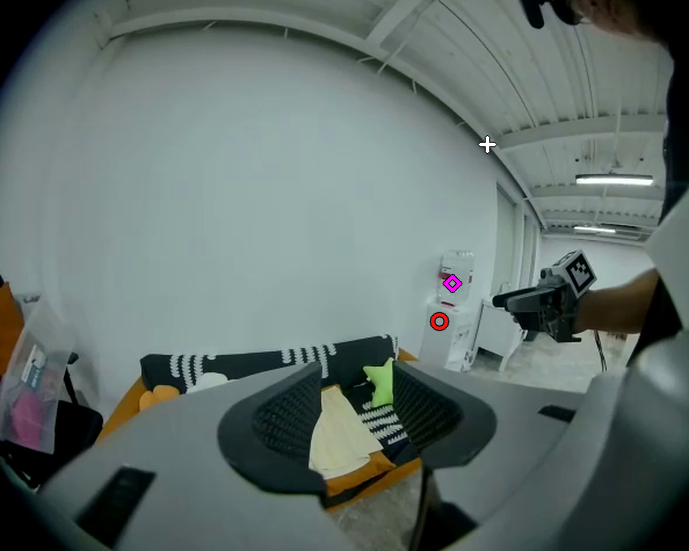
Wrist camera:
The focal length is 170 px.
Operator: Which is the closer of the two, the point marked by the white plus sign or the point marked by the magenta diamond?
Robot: The nearer to the camera, of the point marked by the white plus sign and the point marked by the magenta diamond, is the point marked by the magenta diamond.
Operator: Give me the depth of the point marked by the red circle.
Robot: The point marked by the red circle has a depth from the camera of 128 cm.
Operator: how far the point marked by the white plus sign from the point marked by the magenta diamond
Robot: In the real scene, the point marked by the white plus sign and the point marked by the magenta diamond are separated by 210 cm, point to point.
